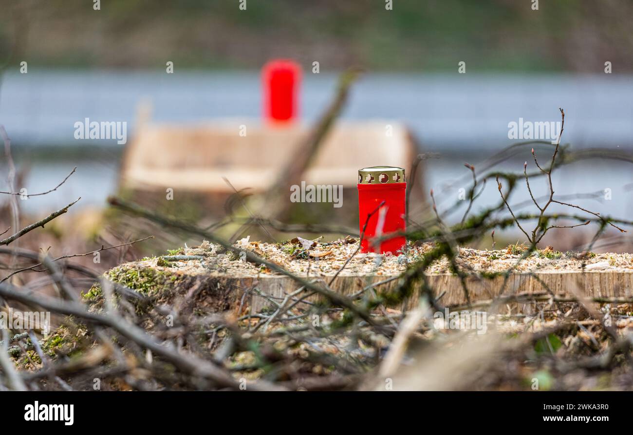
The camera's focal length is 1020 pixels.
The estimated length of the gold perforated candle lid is 0.07 metres.
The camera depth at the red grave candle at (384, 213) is 1.44 metres.
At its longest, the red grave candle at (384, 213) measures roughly 0.12 metres.
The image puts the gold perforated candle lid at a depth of 1.45 metres.
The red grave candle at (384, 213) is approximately 0.07 metres in width.
